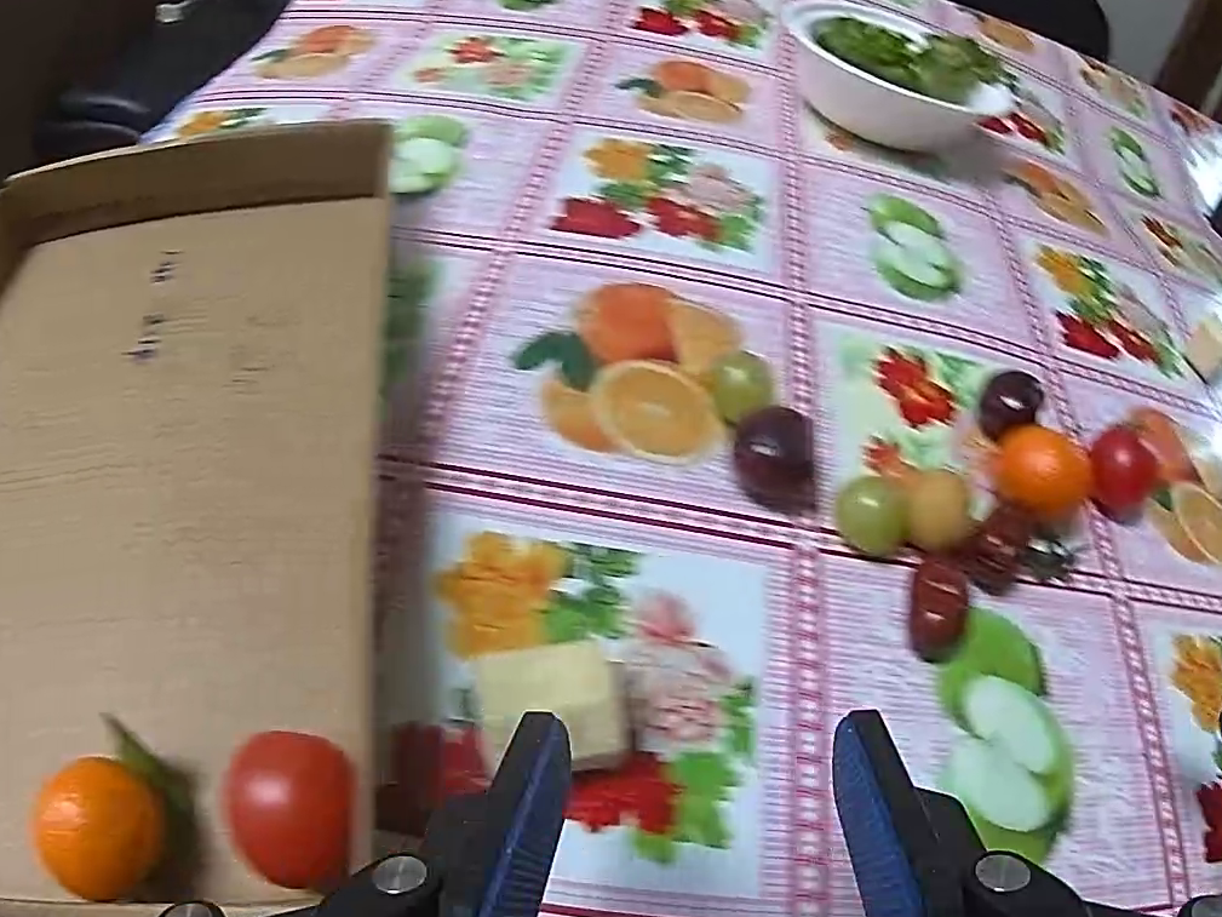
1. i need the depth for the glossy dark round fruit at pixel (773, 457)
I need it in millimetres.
224 millimetres
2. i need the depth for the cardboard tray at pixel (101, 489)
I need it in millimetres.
180 millimetres
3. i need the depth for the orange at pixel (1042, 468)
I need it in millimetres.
234 millimetres
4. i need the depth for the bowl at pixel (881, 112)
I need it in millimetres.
362 millimetres
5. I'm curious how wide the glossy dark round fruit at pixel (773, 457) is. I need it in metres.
0.025 metres
